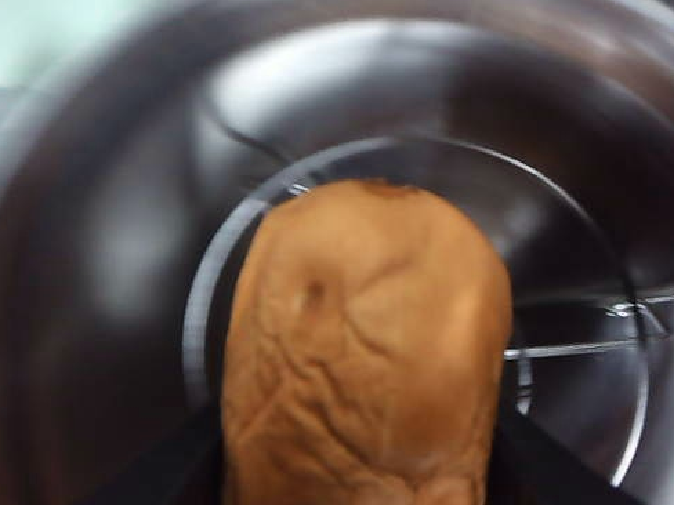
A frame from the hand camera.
Question: Please determine how far apart the point at 183,148 and the orange-brown potato at 363,384 are. [millimetres]
Answer: 82mm

Question: Where in the image can you see the shiny steel bowl?
Answer: 670,335

